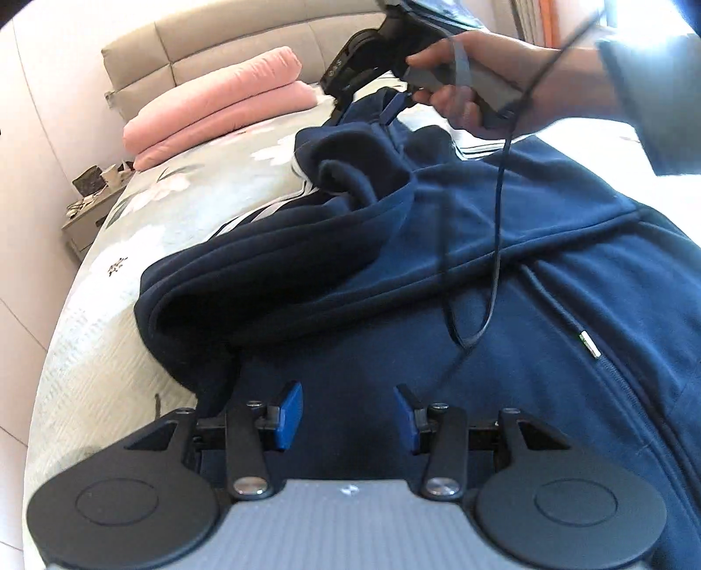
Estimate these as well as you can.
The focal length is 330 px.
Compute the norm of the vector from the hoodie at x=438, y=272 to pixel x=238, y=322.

14.4 cm

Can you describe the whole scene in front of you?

A dark blue garment is spread out on a bed with a pale floral cover, and a person's hand is holding a gripper device with a cable above it. Pink folded bedding lies near the padded headboard, and a small bedside table with a few items on it stands to the left.

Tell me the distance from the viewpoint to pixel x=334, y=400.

18.2 cm

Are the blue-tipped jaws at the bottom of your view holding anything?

No, the jaws are open with nothing held between them.

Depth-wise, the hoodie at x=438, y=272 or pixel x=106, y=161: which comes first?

The hoodie at x=438, y=272

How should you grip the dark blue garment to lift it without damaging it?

Pinch a fold of fabric gently.

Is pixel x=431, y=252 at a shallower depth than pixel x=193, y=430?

No

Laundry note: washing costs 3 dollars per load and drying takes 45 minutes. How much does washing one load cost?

Washing one load costs 3 dollars.

